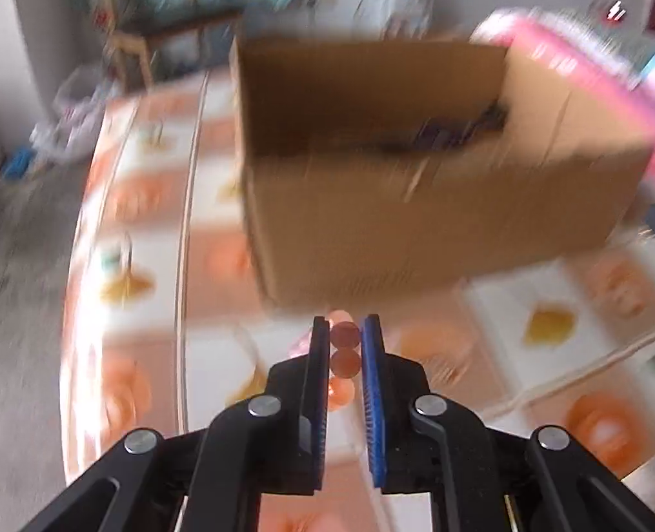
Query: Give a pixel on the open cardboard box, and its distance along the optical axis in cm.
Result: (404, 214), 21cm
